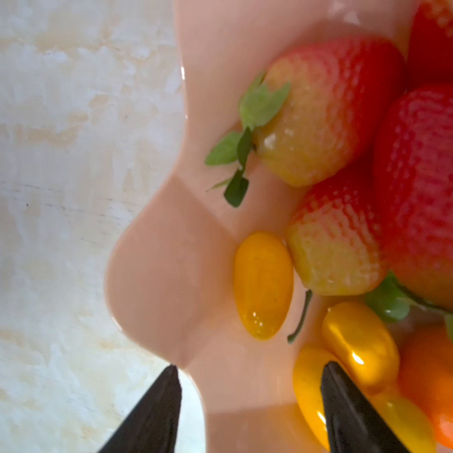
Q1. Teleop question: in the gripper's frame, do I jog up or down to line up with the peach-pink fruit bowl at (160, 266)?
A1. up

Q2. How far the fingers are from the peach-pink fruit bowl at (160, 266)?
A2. 5 cm

